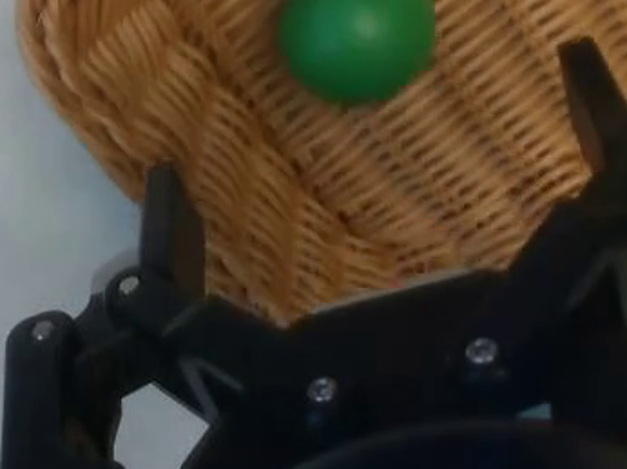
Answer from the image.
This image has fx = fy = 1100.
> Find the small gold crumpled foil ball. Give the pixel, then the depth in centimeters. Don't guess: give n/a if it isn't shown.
n/a
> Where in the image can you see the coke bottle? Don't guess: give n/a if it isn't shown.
n/a
